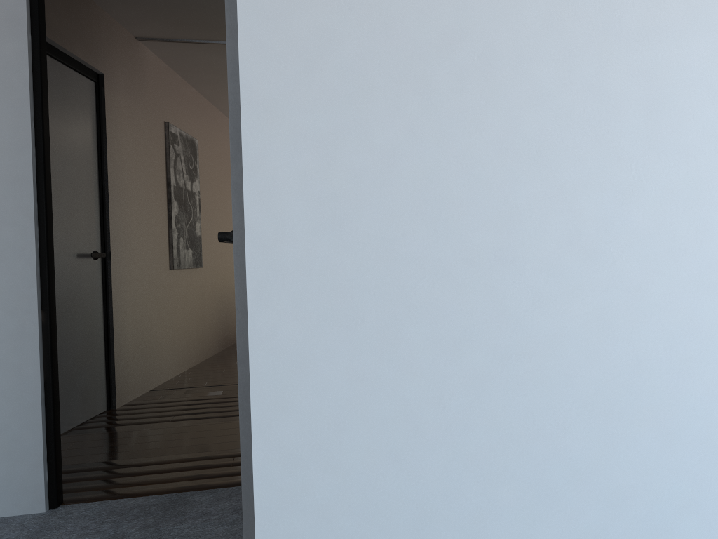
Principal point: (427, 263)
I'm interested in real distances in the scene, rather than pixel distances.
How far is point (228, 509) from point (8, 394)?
2.95 ft

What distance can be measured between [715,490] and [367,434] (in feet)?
1.95

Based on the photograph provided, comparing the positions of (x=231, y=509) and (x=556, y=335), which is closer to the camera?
(x=556, y=335)

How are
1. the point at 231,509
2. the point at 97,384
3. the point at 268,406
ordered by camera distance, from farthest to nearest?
the point at 97,384
the point at 231,509
the point at 268,406

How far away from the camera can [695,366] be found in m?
1.04

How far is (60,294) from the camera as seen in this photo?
3347 mm

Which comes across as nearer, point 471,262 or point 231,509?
point 471,262

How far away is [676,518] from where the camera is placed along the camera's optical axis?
3.40 ft

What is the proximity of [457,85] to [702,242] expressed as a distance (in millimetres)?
486

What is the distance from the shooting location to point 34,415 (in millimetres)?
2254

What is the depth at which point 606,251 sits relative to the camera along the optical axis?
1.02 metres

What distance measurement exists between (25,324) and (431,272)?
1.93 meters

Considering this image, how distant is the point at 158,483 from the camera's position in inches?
99.6

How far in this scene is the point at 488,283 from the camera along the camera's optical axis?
1012 millimetres

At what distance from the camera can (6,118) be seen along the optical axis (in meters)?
2.23

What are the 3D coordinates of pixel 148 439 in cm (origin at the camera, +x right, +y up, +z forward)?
(-143, -90, 317)

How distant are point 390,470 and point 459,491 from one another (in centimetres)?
12

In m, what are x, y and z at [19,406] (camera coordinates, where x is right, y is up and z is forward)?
(-1.48, -0.52, 2.24)

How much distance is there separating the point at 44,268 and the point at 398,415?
189 cm

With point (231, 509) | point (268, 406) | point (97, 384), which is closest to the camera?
point (268, 406)

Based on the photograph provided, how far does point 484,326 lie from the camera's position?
3.32ft

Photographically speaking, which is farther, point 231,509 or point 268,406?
point 231,509

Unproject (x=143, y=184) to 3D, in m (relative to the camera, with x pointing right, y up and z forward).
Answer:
(-2.02, 0.56, 4.41)
